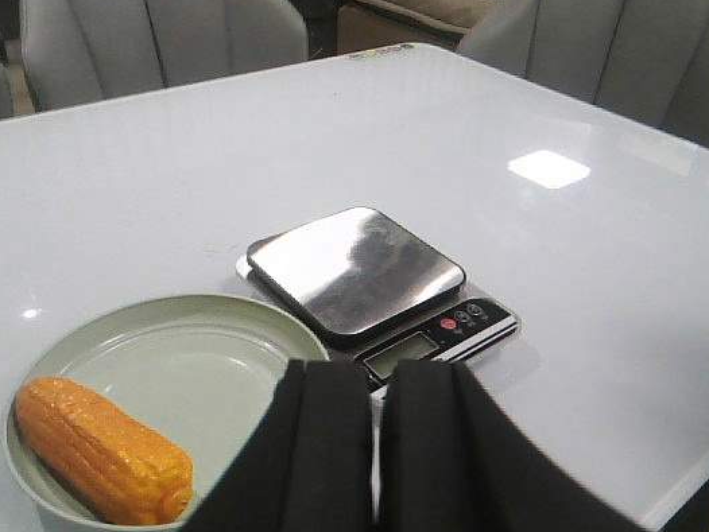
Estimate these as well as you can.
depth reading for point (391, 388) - 11 cm
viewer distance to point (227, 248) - 61 cm
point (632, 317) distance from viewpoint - 55 cm
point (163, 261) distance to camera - 59 cm
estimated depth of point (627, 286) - 58 cm
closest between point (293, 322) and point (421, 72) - point (293, 322)
